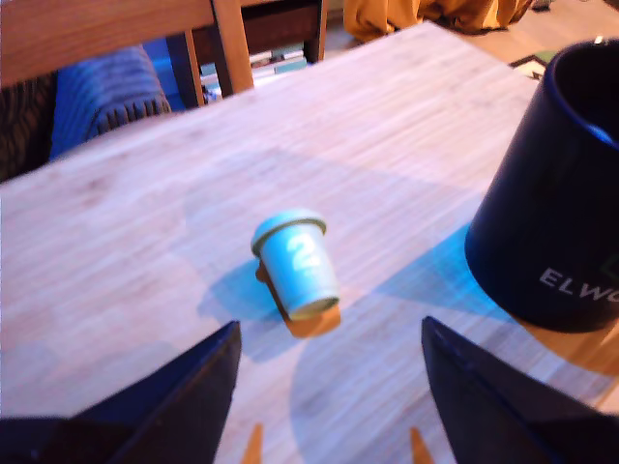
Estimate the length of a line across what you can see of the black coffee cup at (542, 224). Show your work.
Actual size ~ 10.5 cm
Edges: (542, 80), (542, 325)
Size in pixels = 325 - 80 = 245 px
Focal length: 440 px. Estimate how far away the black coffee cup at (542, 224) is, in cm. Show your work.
Depth = focal length * actual size / size in pixels = 440 * 10.5 / 245 = 18.9 cm
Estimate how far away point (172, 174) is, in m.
0.253
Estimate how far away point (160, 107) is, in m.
0.516
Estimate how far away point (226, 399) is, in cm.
11.3
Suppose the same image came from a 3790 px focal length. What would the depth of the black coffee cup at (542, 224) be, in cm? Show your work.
Depth = focal length * actual size / size in pixels = 3790 * 10.5 / 245 = 162.4 cm
